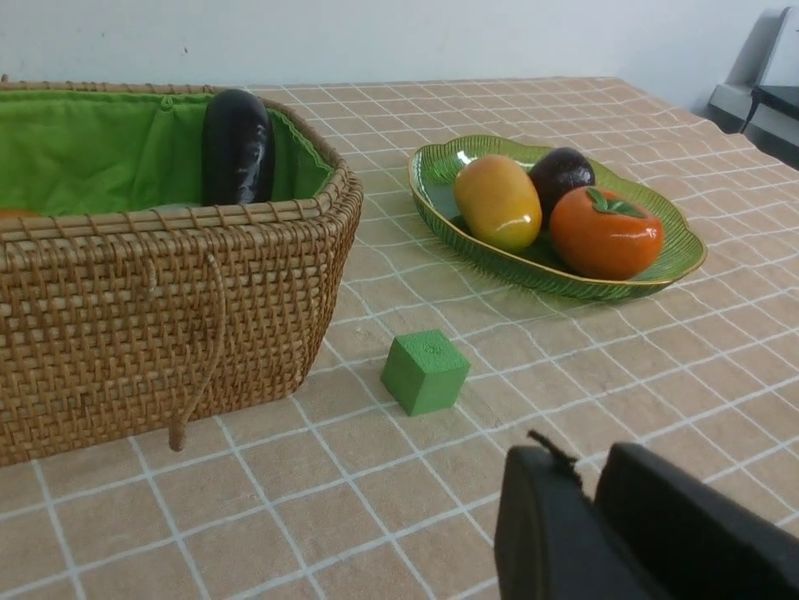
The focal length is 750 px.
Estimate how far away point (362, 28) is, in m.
0.878
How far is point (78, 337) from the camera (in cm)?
33.7
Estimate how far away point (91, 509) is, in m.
0.360
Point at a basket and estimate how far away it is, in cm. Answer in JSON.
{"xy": [83, 316], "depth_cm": 33.1}
